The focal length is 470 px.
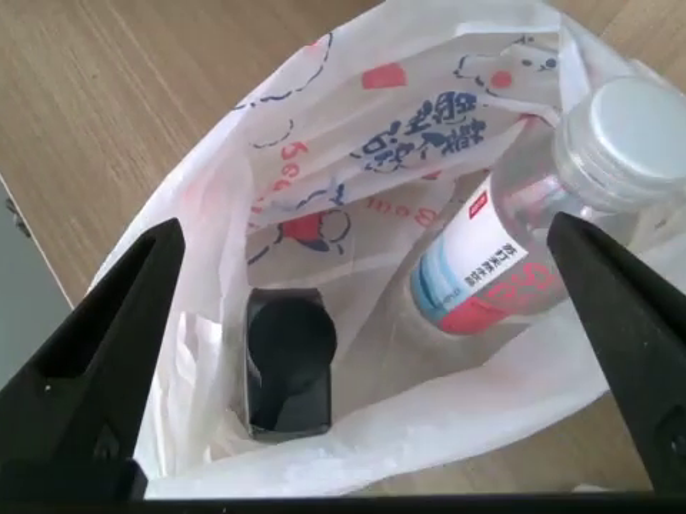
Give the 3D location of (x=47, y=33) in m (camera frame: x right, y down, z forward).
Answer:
(-0.196, -0.148, 0.298)

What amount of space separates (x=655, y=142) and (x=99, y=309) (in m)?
0.153

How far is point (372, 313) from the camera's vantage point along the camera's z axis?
0.302 m

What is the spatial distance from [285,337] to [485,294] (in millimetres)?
99

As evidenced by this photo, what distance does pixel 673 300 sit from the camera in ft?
0.287

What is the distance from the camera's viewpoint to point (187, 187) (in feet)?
0.705

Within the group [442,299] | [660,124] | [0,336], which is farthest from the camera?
[0,336]

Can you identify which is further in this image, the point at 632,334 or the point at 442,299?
the point at 442,299

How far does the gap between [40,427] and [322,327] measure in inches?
4.15

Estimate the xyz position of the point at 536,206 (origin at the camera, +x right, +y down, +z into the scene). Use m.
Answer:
(0.068, -0.018, 0.167)

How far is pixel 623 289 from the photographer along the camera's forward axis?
0.299 feet

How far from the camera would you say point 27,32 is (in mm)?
296

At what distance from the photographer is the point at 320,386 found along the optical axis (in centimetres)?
16.4

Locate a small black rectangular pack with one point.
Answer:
(287, 356)

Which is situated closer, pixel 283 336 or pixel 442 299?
pixel 283 336

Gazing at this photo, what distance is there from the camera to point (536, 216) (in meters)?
0.169

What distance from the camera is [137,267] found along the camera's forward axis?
0.098 metres

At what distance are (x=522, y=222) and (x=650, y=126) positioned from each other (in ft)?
0.162
